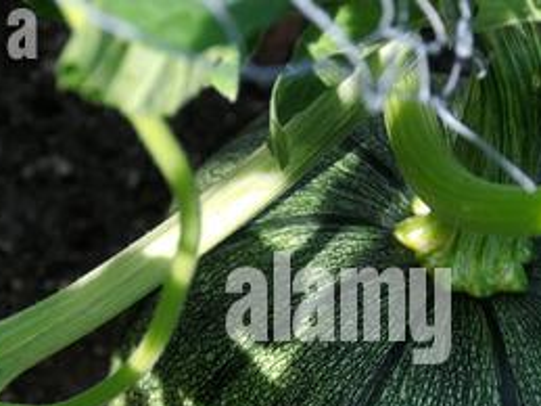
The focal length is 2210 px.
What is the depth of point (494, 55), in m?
0.76
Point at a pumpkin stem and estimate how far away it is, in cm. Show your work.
Position in the image: (514, 139)
Endpoints: (460, 289), (525, 24)
Size in pixels = sqrt((525 - 460)**2 + (289 - 24)**2) = 273 px
True size ~ 9.5 cm
Depth = focal length * true size / size in pixels = 2210 * 9.5 / 273 = 76.9 cm
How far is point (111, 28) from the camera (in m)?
0.57
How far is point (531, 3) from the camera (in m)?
0.69
